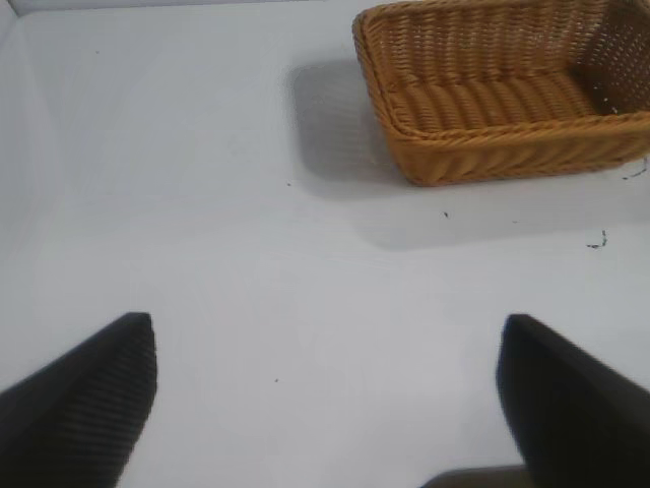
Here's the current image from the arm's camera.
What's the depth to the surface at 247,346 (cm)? 35.3 cm.
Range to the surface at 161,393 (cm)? 33.2 cm.
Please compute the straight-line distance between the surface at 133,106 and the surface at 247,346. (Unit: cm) 27.8 cm.
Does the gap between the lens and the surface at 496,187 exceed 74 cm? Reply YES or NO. NO.
